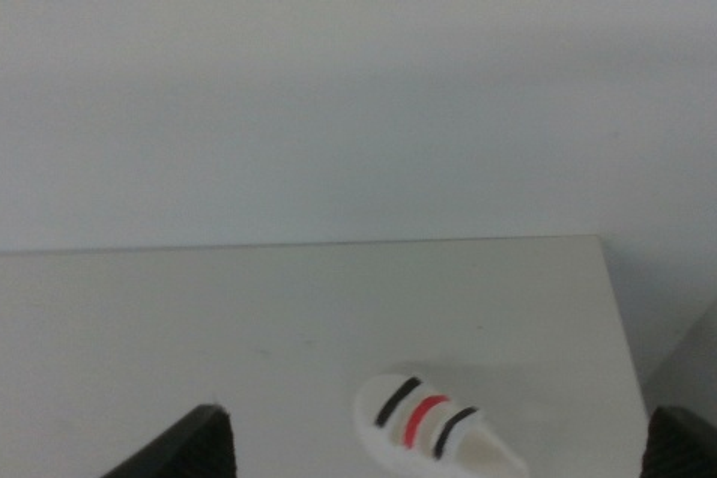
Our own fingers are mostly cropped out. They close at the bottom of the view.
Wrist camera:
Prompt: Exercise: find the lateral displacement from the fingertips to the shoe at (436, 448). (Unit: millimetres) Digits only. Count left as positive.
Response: -13

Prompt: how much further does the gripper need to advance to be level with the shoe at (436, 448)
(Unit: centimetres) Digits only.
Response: 24

